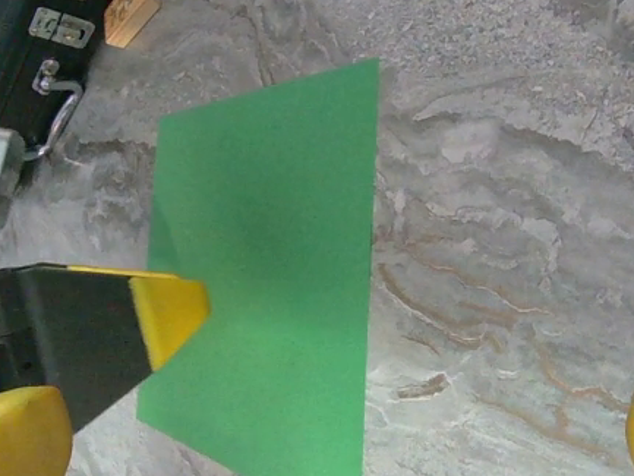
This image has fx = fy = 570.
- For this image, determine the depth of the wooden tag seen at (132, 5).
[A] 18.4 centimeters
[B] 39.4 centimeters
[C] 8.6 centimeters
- B
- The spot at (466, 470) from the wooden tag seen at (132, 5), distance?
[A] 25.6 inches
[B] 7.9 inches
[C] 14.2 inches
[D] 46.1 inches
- C
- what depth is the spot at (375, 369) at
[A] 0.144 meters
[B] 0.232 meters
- B
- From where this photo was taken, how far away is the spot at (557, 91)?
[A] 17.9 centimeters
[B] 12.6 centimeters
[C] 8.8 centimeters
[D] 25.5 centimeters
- A
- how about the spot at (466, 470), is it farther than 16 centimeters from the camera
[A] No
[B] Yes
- B
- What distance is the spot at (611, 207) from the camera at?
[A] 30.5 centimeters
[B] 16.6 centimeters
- B
